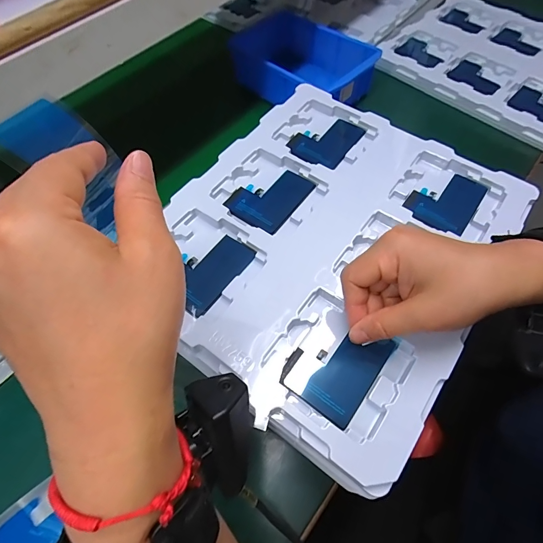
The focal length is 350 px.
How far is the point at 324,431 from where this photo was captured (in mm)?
237

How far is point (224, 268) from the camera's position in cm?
30.6

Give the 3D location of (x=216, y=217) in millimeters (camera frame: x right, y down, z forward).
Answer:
(-51, -50, 325)

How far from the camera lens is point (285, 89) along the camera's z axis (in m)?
0.49

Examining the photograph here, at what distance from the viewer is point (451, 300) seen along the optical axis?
0.22 metres

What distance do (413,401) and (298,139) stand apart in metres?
0.28

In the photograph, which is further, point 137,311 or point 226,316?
point 226,316

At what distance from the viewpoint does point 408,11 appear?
0.66 m

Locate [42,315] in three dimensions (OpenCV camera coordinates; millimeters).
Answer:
(-75, 14, 114)

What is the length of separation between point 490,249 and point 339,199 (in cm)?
14.1

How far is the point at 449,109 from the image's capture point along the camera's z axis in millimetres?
539

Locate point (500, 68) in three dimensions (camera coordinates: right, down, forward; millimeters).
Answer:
(361, -319, 552)

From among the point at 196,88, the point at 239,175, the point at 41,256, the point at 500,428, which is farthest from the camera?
the point at 196,88

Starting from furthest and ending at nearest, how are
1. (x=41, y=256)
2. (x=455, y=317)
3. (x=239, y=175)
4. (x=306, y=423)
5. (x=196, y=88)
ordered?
(x=196, y=88) > (x=239, y=175) > (x=306, y=423) > (x=455, y=317) > (x=41, y=256)

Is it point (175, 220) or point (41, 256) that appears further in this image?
point (175, 220)

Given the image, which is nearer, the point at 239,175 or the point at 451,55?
the point at 239,175

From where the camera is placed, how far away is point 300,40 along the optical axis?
0.56 metres

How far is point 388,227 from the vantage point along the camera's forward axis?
329 millimetres

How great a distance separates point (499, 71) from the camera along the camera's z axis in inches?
21.67

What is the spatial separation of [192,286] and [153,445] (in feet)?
0.58

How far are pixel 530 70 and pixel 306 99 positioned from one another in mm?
400

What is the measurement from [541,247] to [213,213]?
25.5 cm

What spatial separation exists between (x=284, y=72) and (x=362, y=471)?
1.538 ft
